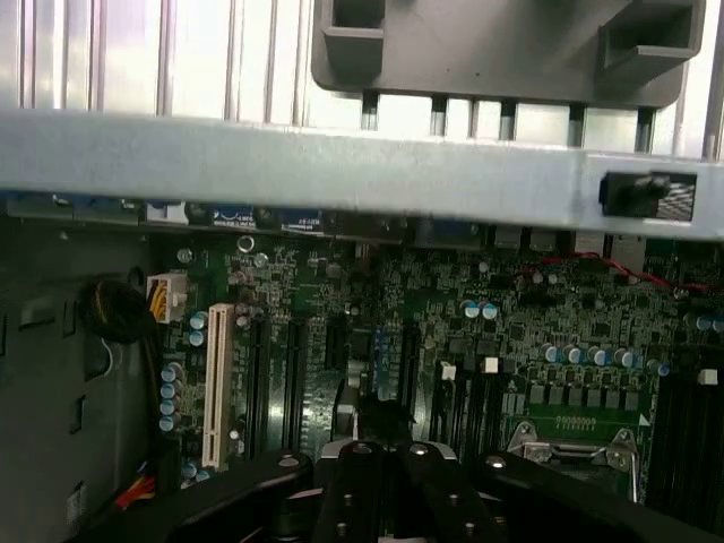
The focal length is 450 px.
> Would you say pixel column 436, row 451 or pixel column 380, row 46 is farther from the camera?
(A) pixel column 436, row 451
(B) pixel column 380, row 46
B
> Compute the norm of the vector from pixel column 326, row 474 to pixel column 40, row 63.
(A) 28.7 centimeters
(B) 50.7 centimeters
A
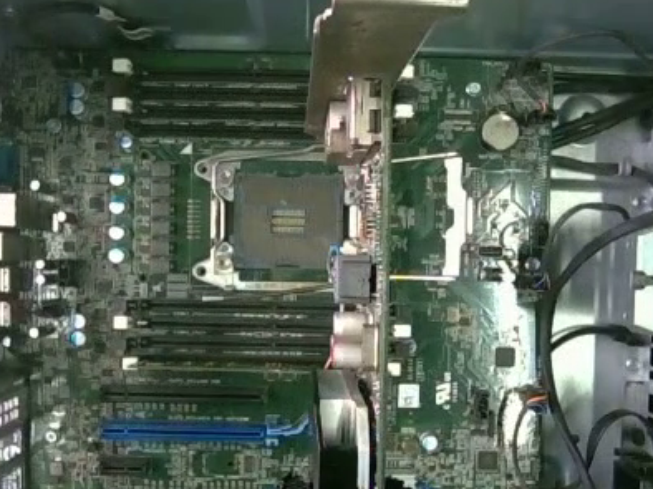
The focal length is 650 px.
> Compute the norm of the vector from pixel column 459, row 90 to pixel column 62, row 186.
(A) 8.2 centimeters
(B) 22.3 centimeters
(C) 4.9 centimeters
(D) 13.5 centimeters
B
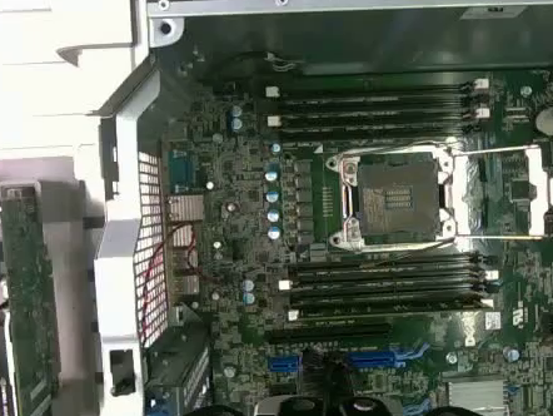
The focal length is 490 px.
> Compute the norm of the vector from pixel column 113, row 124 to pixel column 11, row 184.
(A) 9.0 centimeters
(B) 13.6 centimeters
B
